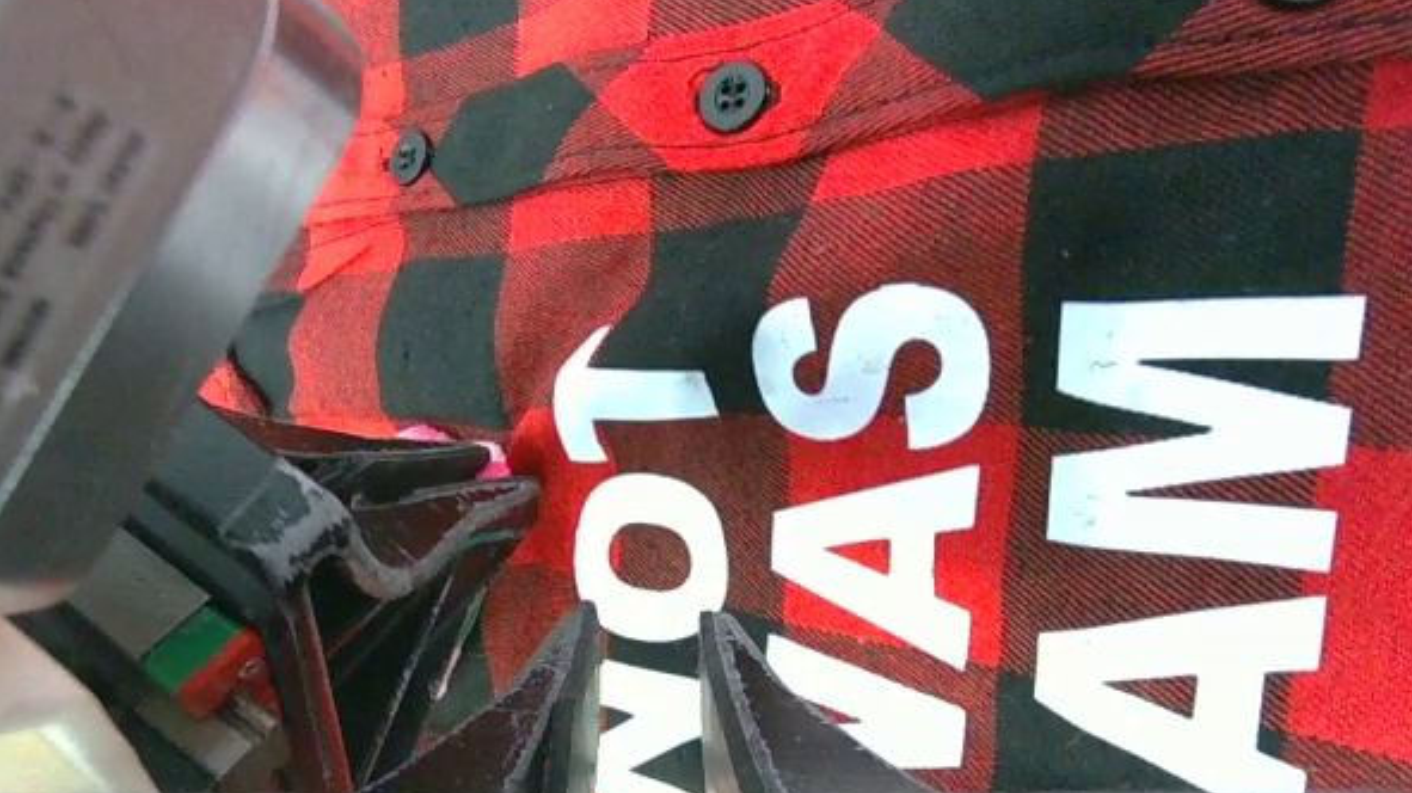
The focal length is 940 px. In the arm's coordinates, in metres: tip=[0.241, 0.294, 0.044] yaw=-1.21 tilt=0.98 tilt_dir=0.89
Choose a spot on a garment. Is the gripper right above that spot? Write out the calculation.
Garment: pixel (997, 371)
Where the gripper would land: (743, 609)
Gap right in the picture ≈ 0.045 m
Gap up in the picture ≈ 0.041 m
Picture right, in the arm's axes = (cos(yaw), sin(yaw)) = (cos(-1.21), sin(-1.21)) = (0.353, -0.936)
Picture up, in the arm's axes = (-sin(yaw), cos(yaw)) = (0.936, 0.353)
Move = gap right * picture right + gap up * picture up = 0.045 * (0.353, -0.936) + 0.041 * (0.936, 0.353) = (0.054, -0.028) m
New position = tip + move = (0.241, 0.294) + (0.054, -0.028) = (0.295, 0.266) m
Distance to move = sqrt(0.054^2 + (-0.028)^2) = 0.061 m
Lined up (within 0.02 m)? 0.061 >= 0.02, so no
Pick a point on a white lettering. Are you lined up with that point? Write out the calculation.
White lettering: pixel (1231, 646)
Where the gripper would land: (743, 609)
Gap right in the picture ≈ 0.077 m
Gap up in the picture ≈ 0.003 m
Picture right, in the arm's axes = (cos(yaw), sin(yaw)) = (cos(-1.21), sin(-1.21)) = (0.353, -0.936)
Picture up, in the arm's axes = (-sin(yaw), cos(yaw)) = (0.936, 0.353)
Move = gap right * picture right + gap up * picture up = 0.077 * (0.353, -0.936) + 0.003 * (0.936, 0.353) = (0.030, -0.071) m
New position = tip + move = (0.241, 0.294) + (0.030, -0.071) = (0.271, 0.223) m
Distance to move = sqrt(0.030^2 + (-0.071)^2) = 0.077 m
Lined up (within 0.02 m)? 0.077 >= 0.02, so no
